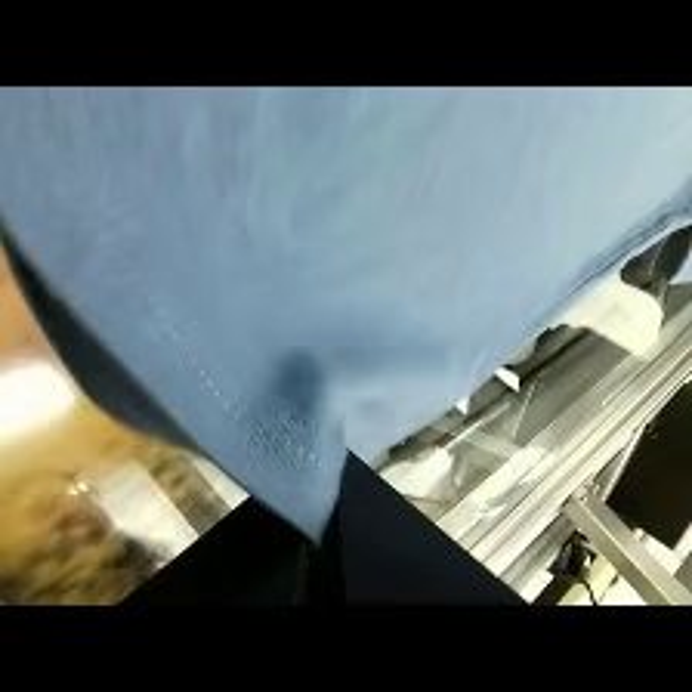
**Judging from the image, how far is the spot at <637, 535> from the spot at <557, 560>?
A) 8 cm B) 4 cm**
A

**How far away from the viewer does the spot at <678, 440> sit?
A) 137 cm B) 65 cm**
B

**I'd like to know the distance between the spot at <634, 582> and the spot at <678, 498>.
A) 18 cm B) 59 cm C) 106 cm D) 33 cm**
A

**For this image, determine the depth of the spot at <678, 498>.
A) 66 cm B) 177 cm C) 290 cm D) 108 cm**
A

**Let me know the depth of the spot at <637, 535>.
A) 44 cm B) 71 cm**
B

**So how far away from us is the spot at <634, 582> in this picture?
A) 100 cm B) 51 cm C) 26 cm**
B

